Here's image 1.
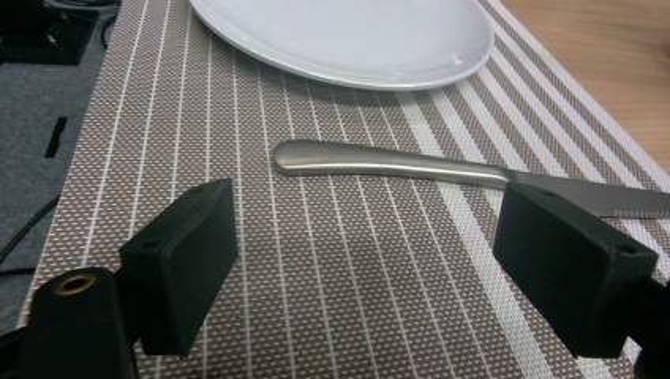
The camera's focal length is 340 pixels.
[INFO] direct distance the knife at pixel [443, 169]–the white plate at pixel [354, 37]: 11.7 centimeters
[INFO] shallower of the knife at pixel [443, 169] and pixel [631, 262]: Pixel [631, 262]
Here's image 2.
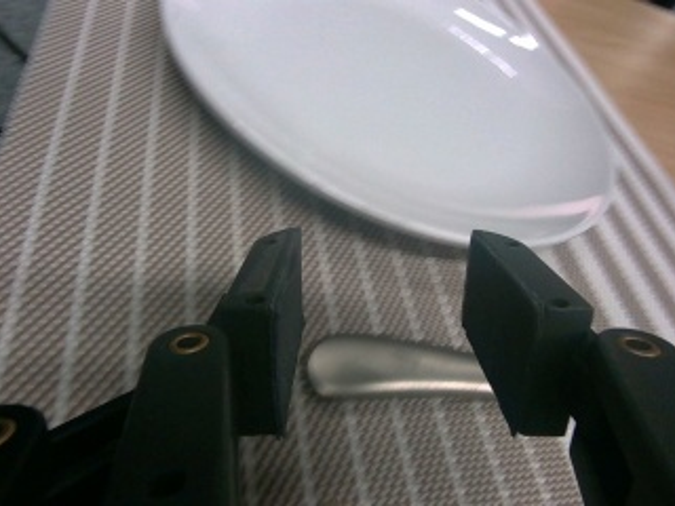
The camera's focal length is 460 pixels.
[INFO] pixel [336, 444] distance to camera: 11.0 centimeters
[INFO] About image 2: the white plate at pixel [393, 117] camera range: 19.4 centimeters
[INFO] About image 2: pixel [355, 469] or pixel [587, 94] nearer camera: Pixel [355, 469]
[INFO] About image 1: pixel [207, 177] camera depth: 14.2 centimeters
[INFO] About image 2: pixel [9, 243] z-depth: 11.3 centimeters
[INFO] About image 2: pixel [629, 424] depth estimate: 5.5 centimeters
